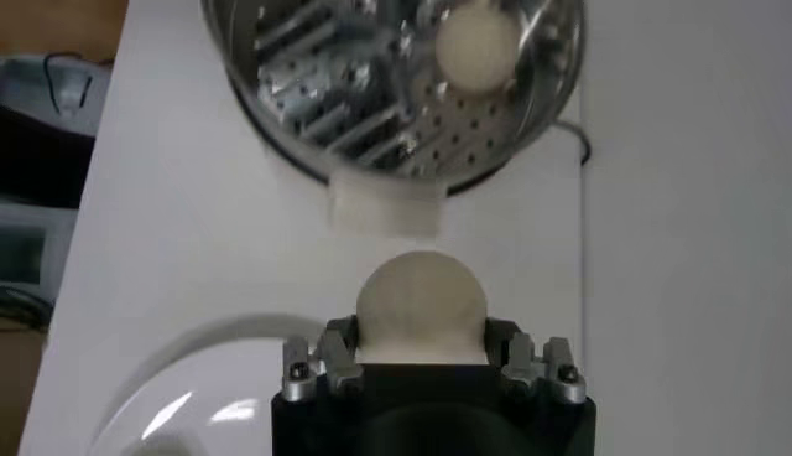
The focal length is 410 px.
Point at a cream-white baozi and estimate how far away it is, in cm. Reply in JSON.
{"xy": [420, 304], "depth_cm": 21.8}
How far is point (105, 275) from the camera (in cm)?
43.0
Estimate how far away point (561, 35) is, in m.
0.325
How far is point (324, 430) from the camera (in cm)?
12.7
